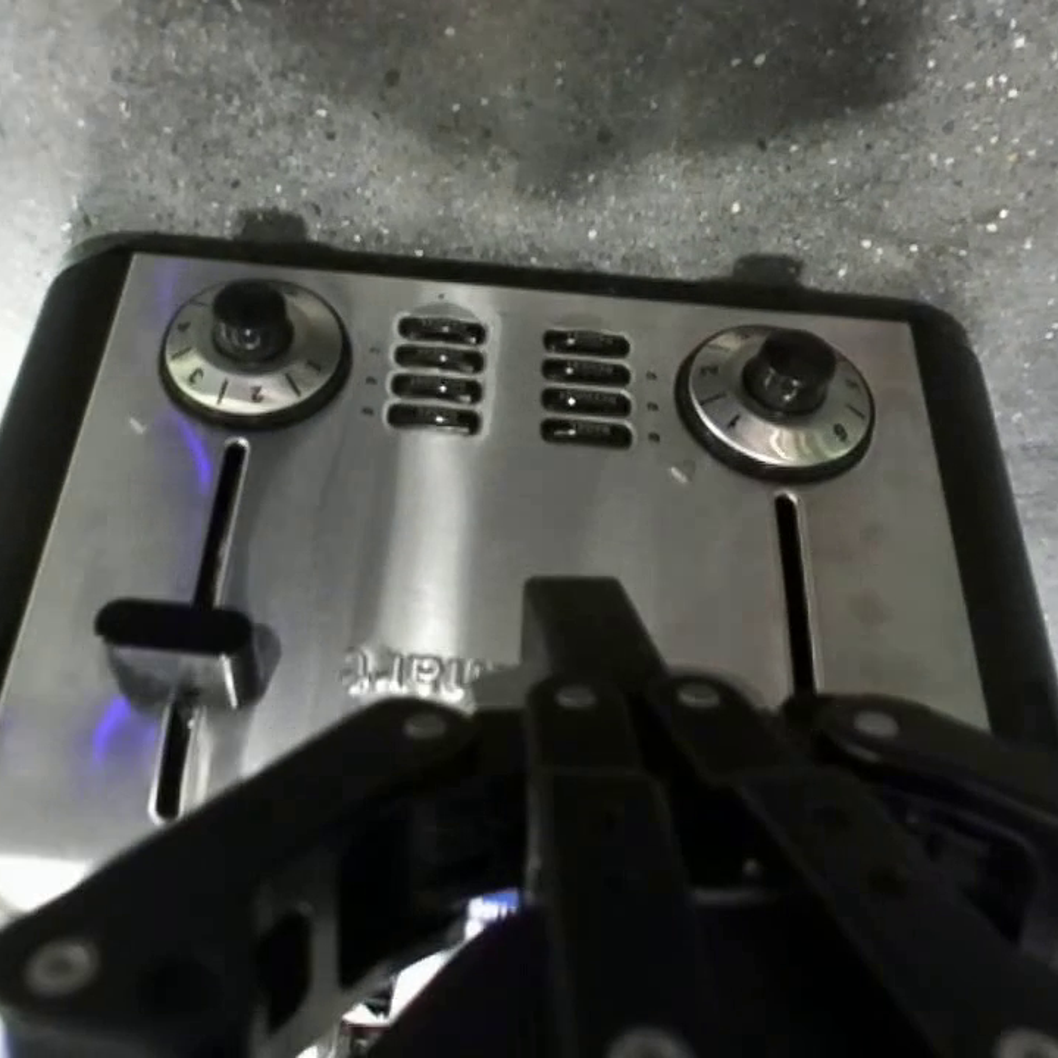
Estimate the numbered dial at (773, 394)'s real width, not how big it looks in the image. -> Best guess: 2.1 in.
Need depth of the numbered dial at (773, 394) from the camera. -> About 11.2 in from the camera.
